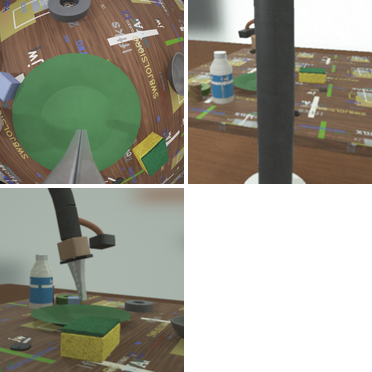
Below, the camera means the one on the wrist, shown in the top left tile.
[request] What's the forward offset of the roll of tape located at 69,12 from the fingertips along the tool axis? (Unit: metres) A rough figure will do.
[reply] About 0.04 m along the axis.
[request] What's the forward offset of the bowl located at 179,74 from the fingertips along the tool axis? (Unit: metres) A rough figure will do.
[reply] About 0.09 m along the axis.
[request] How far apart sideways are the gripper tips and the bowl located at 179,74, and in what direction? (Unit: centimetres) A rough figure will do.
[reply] I'd say 23 cm right.
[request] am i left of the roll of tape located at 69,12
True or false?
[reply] False
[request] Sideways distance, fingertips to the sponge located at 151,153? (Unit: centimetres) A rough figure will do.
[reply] Probably 12 cm right.
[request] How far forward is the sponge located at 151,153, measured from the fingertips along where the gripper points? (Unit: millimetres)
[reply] Around 15 mm forward.
